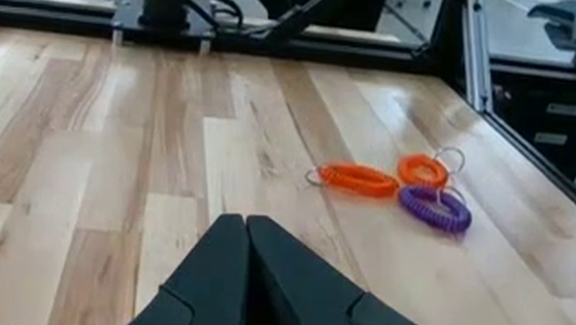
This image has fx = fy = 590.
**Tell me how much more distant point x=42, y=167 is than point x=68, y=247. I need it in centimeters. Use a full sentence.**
Depth-wise, point x=42, y=167 exceeds point x=68, y=247 by 7.3 centimetres.

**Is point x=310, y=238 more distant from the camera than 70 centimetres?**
no

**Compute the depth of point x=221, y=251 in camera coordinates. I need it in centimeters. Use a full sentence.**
Point x=221, y=251 lies at roughly 8.7 centimetres from the camera.

